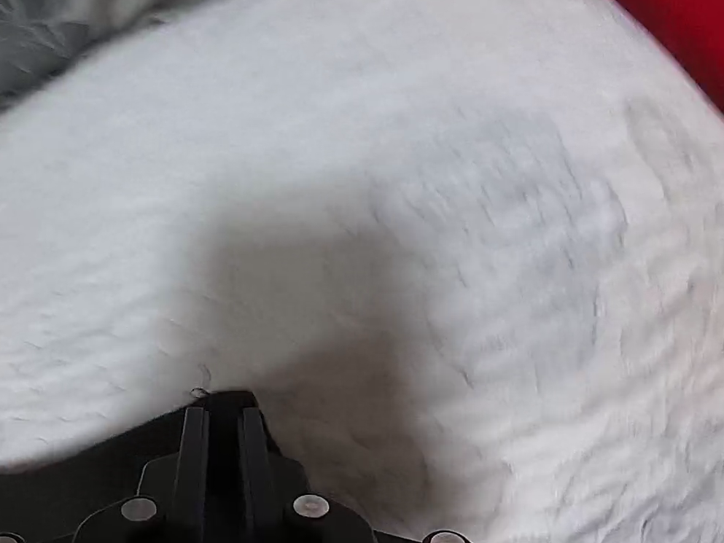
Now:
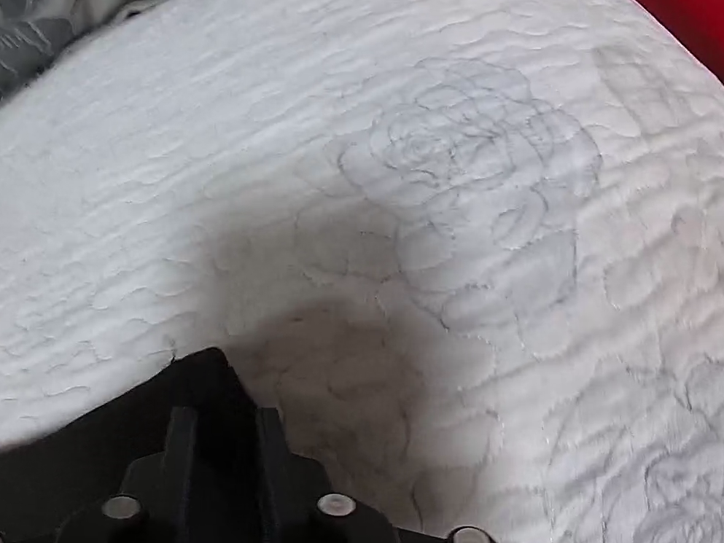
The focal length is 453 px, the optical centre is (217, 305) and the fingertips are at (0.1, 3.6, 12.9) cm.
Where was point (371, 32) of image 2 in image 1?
[404, 67]
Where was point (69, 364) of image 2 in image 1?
[83, 389]
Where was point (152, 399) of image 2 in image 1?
[171, 425]
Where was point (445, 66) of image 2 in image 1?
[479, 112]
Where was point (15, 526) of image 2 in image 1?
[31, 534]
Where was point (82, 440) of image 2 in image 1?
[98, 466]
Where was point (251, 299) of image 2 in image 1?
[277, 340]
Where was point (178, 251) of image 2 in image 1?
[201, 282]
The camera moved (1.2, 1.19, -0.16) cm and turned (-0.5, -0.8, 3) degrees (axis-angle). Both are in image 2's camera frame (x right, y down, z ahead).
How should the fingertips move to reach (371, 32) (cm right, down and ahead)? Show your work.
Match in image 1: (404, 67)
Lens distortion: too large to triangulate
Depth ≈ 17.7 cm
Right of the camera ≈ 7.3 cm
Down from the camera ≈ -12.9 cm
Offset = (right, down, depth) - fingertips = (7.3, -12.9, 17.7) - (0.1, 3.6, 12.9) = (7.2, -16.5, 4.8) cm
Between the fingers? no
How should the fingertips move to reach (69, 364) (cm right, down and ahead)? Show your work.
Match in image 1: (83, 389)
Lens distortion: small
Without the rotation = (83, 389) rotated by (0.5, 0.8, -3) degrees = (95, 391)
Parallax in y = 391 - 364 = 27 px
Pixels from centre = 391 - 305 = 86 px
Depth = (focal length · move down - pixels from centre · move ahead) / parallax = (453 · 1.19 - 86 · (-0.16)) / 27 = (539.07 - (-13.76)) / 27 = 552.83 / 27 = 20.5 cm
Right of the camera ≈ -7.0 cm
Down from the camera ≈ 2.8 cm
Offset = (right, down, depth) - fingertips = (-7.0, 2.8, 20.5) - (0.1, 3.6, 12.9) = (-7.1, -0.8, 7.6) cm
Between the fingers? no
